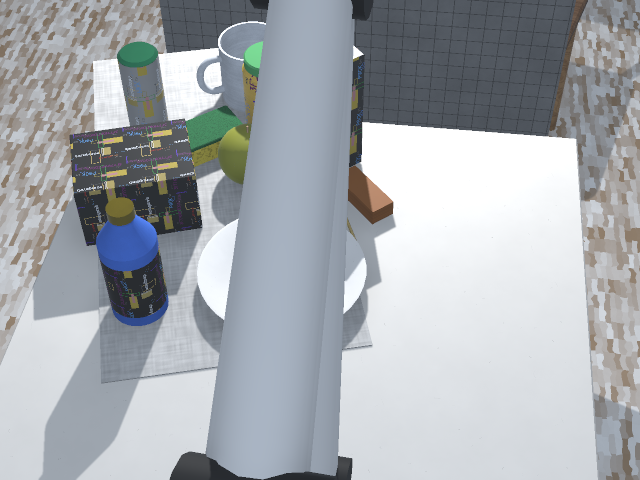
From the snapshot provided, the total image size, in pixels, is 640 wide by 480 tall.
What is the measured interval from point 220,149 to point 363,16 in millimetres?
740

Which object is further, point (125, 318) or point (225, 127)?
point (225, 127)

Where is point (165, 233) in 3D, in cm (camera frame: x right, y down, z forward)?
(-19.4, -0.8, 127.2)

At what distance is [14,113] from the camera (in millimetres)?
2907

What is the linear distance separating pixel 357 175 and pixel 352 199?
1.37 inches

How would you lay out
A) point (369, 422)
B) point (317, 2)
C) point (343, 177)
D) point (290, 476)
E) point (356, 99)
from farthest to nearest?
point (356, 99) > point (369, 422) > point (343, 177) > point (317, 2) > point (290, 476)

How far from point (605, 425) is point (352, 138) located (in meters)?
1.162

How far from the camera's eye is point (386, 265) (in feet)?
4.057

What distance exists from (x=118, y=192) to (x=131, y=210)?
0.460 feet

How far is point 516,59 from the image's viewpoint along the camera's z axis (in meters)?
1.696

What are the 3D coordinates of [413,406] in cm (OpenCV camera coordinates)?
(10.1, 18.0, 109.7)

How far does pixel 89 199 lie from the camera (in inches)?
47.42

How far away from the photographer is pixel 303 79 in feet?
1.689

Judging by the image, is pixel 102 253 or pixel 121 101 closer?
pixel 102 253

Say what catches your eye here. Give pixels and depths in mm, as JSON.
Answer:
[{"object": "bottle", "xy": [132, 265], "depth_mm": 1098}, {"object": "box", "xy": [136, 175], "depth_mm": 1215}]

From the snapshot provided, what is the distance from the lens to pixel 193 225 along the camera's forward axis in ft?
4.174

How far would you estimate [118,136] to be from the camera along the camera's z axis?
49.74 inches

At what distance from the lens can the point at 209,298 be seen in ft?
3.848
